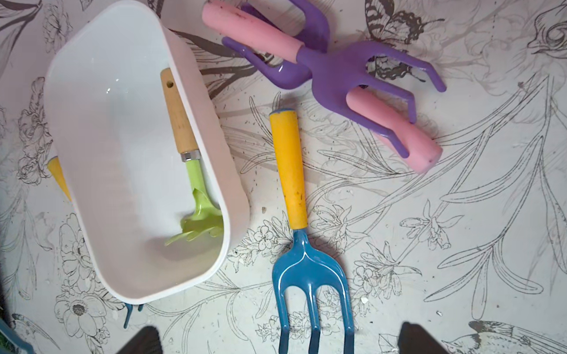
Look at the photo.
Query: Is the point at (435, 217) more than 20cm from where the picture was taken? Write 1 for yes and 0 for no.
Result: 1
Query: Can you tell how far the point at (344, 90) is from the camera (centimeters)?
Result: 22.9cm.
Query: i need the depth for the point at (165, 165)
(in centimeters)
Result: 32.9cm.
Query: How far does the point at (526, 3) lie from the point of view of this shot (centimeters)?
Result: 21.5cm.
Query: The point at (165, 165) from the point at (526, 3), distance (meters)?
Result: 0.346m.
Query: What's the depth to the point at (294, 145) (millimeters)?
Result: 261mm.
